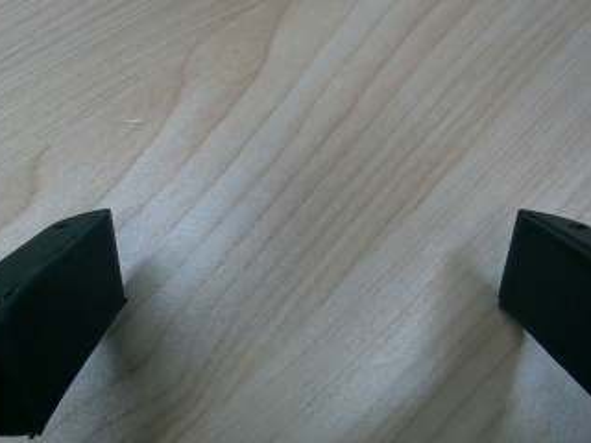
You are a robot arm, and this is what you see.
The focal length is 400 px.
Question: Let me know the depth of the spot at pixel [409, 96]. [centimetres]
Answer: 12.4 cm

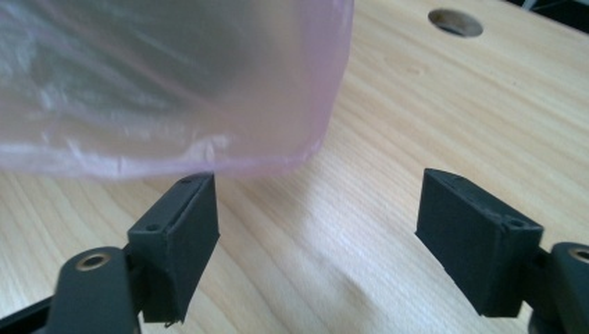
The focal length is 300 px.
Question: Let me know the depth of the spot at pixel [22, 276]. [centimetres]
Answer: 11.8 cm

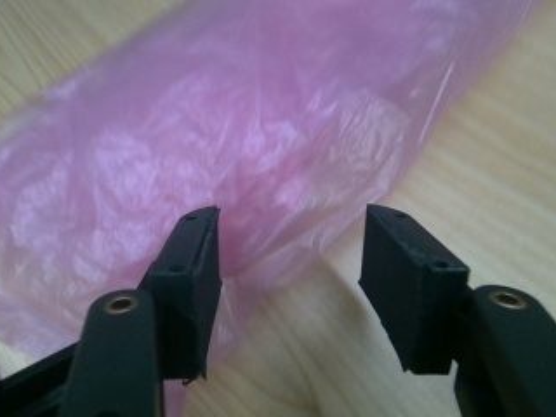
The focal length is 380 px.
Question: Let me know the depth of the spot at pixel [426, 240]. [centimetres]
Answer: 8.0 cm

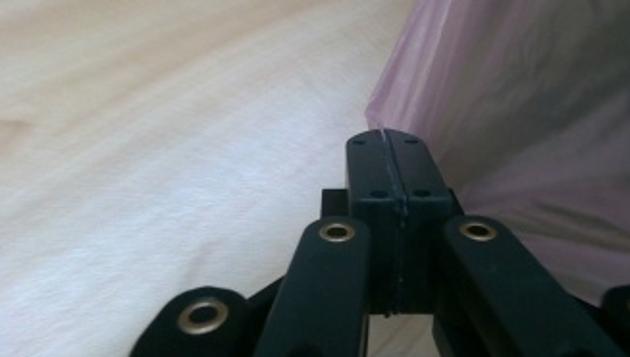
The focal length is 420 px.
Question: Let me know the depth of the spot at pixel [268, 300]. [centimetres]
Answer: 7.1 cm

